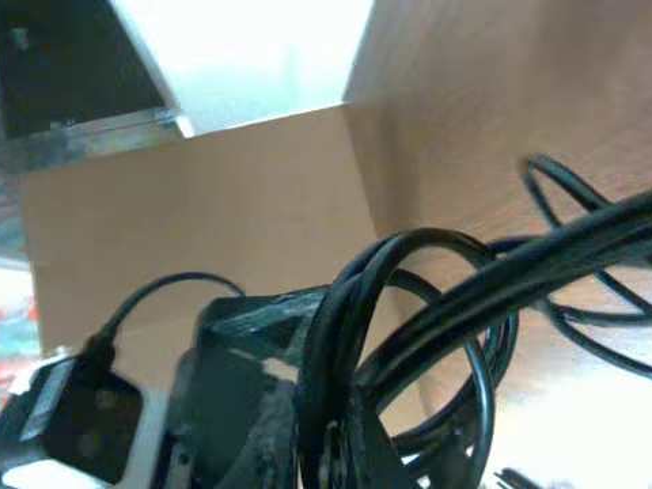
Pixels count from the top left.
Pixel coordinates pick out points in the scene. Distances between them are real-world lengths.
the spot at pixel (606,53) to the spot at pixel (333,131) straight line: 768 millimetres.
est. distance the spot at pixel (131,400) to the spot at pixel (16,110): 1093 millimetres.
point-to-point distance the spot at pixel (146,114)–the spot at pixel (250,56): 369 millimetres.
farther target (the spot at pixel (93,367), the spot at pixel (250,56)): The spot at pixel (250,56).
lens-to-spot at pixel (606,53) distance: 301 millimetres.
